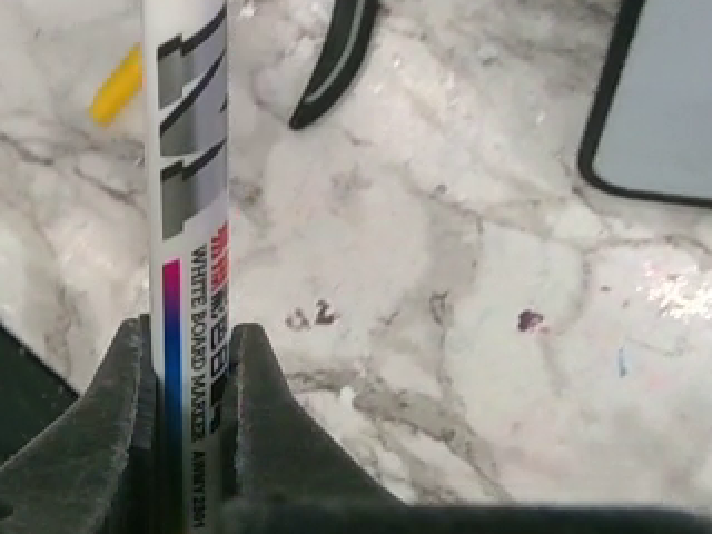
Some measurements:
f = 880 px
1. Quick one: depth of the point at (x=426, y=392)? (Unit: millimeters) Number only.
349
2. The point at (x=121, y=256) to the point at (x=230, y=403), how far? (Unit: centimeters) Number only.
26.7
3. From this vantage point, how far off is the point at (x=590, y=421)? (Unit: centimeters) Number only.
34.1
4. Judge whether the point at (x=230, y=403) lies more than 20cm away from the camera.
no
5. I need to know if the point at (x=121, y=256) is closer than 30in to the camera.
yes
